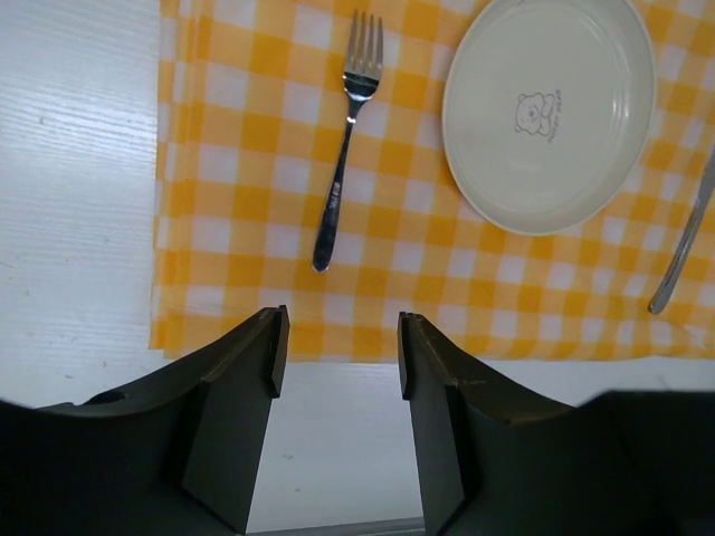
How much further away from here is the spot at pixel (x=688, y=284) than the spot at pixel (x=522, y=20), in cm?
Answer: ~13.1 cm
Checking: how far is the spot at pixel (x=484, y=122) from my camera right now, in cm?
Answer: ~35.0 cm
Which has the lower depth value, the spot at pixel (x=666, y=159) or the spot at pixel (x=5, y=356)?
Answer: the spot at pixel (x=5, y=356)
How long would a straight line from the spot at pixel (x=522, y=20) to the spot at pixel (x=666, y=159) be, in cm?
Answer: ~20.2 cm
how far is the spot at pixel (x=370, y=309) from the spot at pixel (x=688, y=284) in real life
Use cm.
Answer: ~35.9 cm
Not the pixel distance, the real one: how far is the spot at pixel (x=5, y=356) from the spot at pixel (x=484, y=122), in cm?
Answer: ~39.5 cm
Range to the spot at pixel (x=370, y=309), in cm?
Answer: ~36.3 cm
